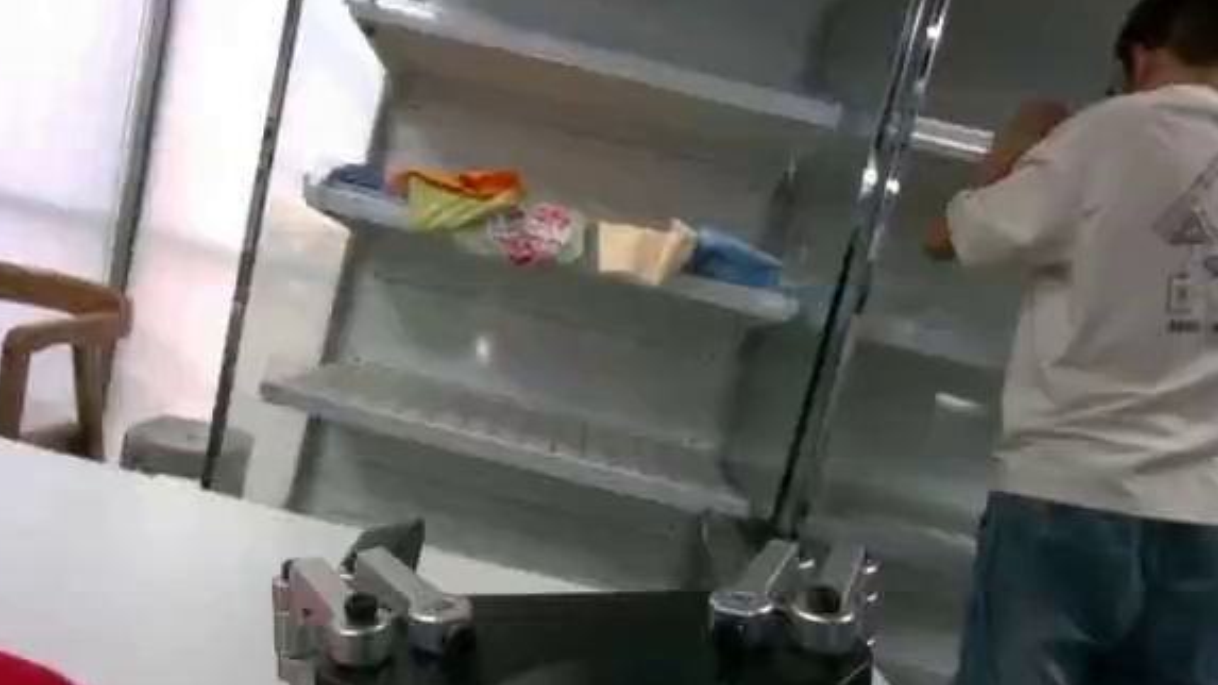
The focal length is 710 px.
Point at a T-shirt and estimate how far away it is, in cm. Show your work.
Pixel: (1104, 215)
Endpoints: (1086, 111), (1086, 505)
Span in the image = 505 − 111 = 394 px
Real span ≈ 55.7 cm
Distance = focal length × real span / span in the image = 710 × 55.7 / 394 = 100.4 cm
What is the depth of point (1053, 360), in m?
1.033
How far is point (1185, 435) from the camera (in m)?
0.960
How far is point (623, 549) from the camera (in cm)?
160.5
